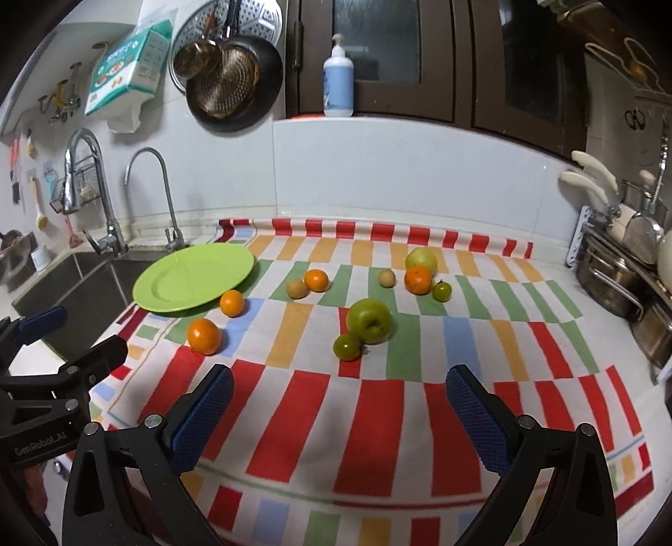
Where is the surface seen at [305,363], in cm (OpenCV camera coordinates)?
(-3.5, 7.7, 25.9)

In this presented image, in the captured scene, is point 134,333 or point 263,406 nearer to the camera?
point 263,406

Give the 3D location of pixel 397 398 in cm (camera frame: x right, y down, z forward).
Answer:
(5.4, 10.2, 22.2)

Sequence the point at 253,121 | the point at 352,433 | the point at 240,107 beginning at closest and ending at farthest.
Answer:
the point at 352,433, the point at 240,107, the point at 253,121

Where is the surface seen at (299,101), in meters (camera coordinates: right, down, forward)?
(-0.087, -0.408, 0.452)

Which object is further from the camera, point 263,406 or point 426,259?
point 426,259

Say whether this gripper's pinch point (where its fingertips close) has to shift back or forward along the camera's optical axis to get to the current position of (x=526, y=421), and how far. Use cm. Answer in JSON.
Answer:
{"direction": "back", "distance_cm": 7.0}

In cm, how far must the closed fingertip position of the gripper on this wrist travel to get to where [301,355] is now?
14.9

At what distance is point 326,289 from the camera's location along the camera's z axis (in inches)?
14.61

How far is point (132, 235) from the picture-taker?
597 mm

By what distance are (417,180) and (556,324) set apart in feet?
1.189

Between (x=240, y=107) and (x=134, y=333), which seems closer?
(x=134, y=333)

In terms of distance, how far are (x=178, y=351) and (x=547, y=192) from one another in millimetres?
725

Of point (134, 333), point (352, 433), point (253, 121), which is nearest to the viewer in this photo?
point (352, 433)

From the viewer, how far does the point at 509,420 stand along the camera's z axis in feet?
0.204

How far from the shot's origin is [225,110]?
0.378 metres

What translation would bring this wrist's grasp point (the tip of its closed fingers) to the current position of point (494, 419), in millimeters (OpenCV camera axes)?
(49, 5, -64)

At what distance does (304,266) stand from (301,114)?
0.346m

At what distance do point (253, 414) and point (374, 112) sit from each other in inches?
22.08

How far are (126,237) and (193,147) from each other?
40.1 centimetres

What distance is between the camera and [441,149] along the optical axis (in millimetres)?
414

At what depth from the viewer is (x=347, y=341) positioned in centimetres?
25.6

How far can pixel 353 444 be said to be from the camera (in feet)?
0.606

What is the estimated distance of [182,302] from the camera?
1.053 feet

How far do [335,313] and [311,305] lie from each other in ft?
0.118

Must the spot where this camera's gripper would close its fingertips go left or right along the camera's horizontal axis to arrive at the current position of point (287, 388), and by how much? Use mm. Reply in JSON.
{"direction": "left", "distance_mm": 51}

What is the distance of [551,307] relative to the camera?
327 mm
